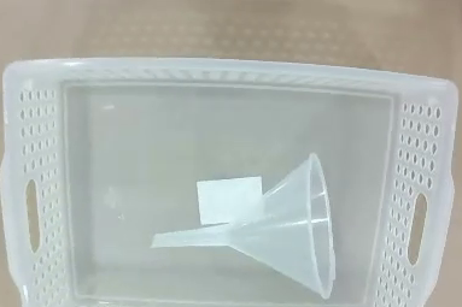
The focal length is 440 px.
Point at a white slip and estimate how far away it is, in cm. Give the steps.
Pixel: (227, 200)
Endpoints: (198, 204), (259, 198)
Size in the image = √((259 − 198)² + (204 − 198)²) = 61 px
Real size ≈ 4.8 cm
Depth = focal length × real size ÷ size in the image = 440 × 4.8 ÷ 61 = 34.6 cm
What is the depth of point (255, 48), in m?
0.31
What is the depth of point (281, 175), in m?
0.34
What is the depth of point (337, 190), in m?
0.34
